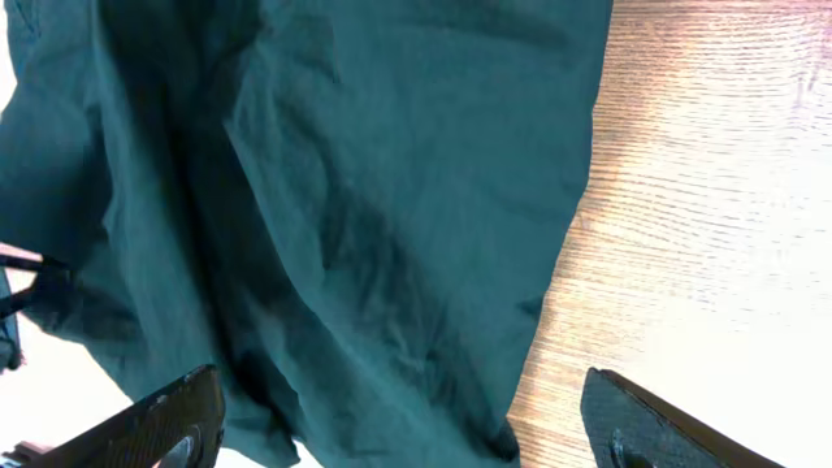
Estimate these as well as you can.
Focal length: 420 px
Operator: Tell me how the hand must move, in its own frame, to be at the fabric at <295, 167>. Tell me briefly.
Robot: 70 mm left, 3 mm up and 172 mm forward in the gripper frame.
